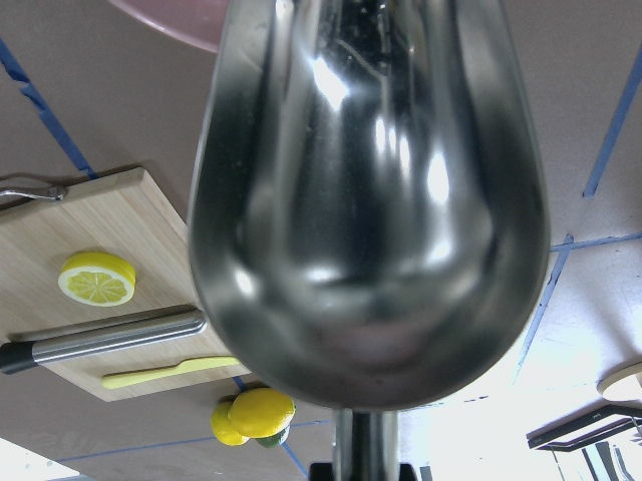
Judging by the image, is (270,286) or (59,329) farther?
(59,329)

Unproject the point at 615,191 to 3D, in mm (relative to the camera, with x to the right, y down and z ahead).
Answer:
(260, -42, 411)

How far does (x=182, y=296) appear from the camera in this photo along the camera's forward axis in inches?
17.35

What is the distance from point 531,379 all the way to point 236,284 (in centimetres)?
72.3

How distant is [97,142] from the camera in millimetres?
322

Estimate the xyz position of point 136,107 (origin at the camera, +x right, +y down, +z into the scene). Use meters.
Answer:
(-0.121, -0.086, 0.303)

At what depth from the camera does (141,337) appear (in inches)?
17.68

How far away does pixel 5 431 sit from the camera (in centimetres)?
69.9

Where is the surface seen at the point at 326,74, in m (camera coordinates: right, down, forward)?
(0.001, -0.052, 0.147)

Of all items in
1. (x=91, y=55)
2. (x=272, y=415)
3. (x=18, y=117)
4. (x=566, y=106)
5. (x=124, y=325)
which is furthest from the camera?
(x=272, y=415)

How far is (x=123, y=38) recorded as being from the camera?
0.268 metres

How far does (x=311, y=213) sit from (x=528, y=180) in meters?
0.069

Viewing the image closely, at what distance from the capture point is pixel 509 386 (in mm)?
753

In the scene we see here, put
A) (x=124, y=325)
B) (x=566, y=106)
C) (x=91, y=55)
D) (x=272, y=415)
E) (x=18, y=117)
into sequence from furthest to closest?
(x=272, y=415), (x=124, y=325), (x=566, y=106), (x=18, y=117), (x=91, y=55)

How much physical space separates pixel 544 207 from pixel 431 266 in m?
0.041

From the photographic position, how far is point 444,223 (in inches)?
5.66

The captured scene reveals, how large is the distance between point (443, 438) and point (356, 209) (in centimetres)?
93.0

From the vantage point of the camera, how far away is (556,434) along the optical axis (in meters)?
0.956

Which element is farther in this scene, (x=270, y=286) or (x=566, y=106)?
(x=566, y=106)

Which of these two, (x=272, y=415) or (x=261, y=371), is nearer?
(x=261, y=371)

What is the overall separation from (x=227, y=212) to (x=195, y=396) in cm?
58.5

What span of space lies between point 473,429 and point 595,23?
81.7 cm

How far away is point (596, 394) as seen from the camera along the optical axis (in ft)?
2.701
